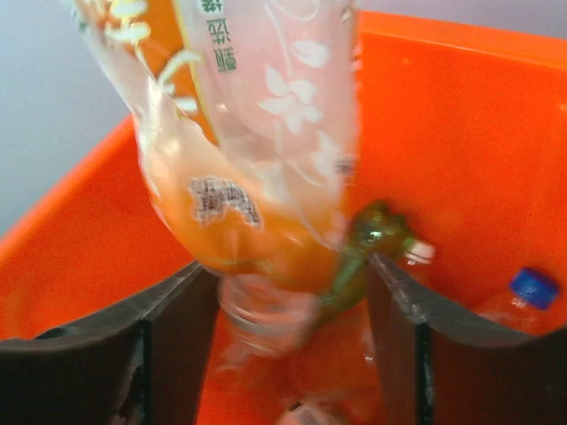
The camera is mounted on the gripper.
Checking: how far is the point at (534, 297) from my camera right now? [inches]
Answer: 10.9 in from the camera.
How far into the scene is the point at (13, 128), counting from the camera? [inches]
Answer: Roughly 18.0 in from the viewpoint.
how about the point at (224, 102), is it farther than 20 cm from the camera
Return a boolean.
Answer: false
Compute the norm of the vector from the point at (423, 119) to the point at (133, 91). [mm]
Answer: Somewhere around 219 mm.
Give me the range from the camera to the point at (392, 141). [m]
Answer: Its depth is about 0.317 m.
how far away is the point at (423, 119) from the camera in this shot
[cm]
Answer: Approximately 27.2 cm.
